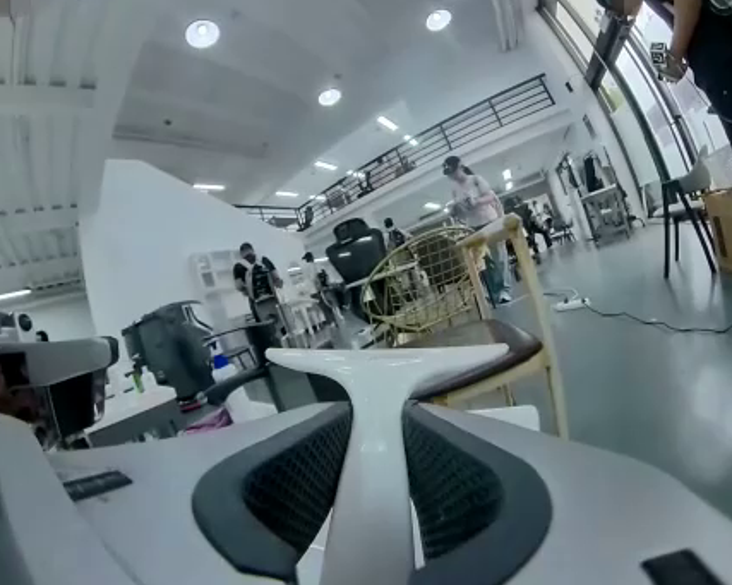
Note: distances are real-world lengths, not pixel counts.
straight-line distance point <316, 160> to point <201, 141>	3.23 m
straight-line distance point <318, 43> to point <487, 162>	4.44 m
straight-line distance point <369, 182> to point <415, 186>	1.44 m
point <201, 141> distance from viewpoint	5.47 m
